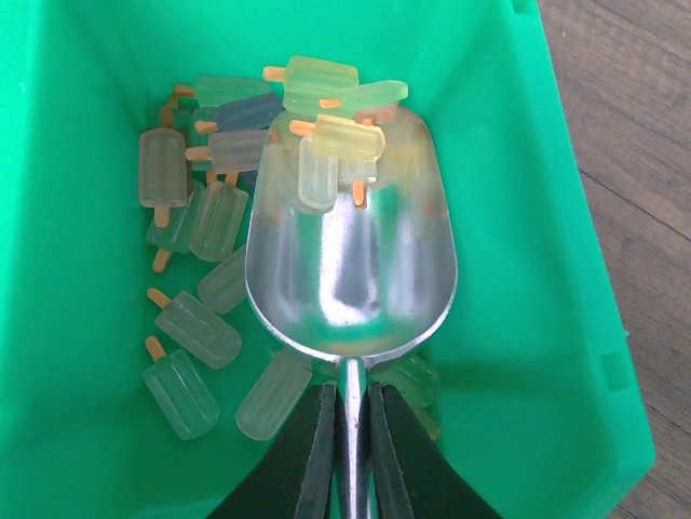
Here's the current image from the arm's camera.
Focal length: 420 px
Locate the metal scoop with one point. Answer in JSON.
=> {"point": [348, 260]}
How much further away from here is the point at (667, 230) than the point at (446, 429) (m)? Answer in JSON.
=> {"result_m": 0.053}
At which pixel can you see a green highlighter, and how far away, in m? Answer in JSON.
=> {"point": null, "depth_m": null}
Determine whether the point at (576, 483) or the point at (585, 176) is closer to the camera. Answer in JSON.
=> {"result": "point at (576, 483)"}
